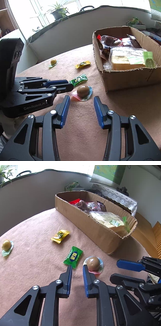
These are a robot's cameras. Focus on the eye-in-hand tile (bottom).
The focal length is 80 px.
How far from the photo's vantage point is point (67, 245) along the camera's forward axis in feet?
0.548

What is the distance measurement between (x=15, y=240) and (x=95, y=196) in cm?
32.9

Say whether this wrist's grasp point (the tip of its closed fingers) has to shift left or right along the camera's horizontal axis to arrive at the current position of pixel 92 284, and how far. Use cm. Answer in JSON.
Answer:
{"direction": "right", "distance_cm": 1.8}

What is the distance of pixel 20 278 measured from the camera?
101mm

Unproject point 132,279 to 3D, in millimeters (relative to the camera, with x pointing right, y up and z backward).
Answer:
(69, -45, -77)

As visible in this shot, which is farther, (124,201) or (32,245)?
(124,201)

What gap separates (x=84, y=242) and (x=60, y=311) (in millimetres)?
154

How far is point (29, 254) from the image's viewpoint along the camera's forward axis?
136mm

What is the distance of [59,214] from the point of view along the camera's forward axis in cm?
23.5

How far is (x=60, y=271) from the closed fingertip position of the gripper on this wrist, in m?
0.033

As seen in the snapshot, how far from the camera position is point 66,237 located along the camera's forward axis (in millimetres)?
181

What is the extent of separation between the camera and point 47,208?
2.156 feet

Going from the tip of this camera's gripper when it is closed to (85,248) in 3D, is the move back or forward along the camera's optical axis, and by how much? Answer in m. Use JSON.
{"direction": "forward", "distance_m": 0.041}

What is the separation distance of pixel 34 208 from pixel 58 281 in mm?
711

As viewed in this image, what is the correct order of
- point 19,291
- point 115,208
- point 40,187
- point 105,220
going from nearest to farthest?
point 19,291 < point 105,220 < point 115,208 < point 40,187

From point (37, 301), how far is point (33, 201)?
0.710 meters

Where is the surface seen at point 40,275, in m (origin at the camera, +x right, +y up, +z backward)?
(-0.073, -0.054, -0.117)

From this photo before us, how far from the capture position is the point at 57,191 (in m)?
0.604

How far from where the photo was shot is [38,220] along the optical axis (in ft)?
0.663

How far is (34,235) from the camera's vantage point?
0.550ft

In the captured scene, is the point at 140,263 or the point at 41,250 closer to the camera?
the point at 140,263

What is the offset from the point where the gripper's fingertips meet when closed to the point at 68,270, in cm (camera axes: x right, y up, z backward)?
(-1.1, 0.4, 2.9)

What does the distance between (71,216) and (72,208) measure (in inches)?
1.27

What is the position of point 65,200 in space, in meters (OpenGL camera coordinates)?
(-0.056, 0.177, -0.255)

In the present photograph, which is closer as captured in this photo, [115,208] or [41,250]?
[41,250]

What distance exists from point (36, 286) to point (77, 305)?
7.7 cm

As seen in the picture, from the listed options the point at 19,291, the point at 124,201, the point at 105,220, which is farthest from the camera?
the point at 124,201
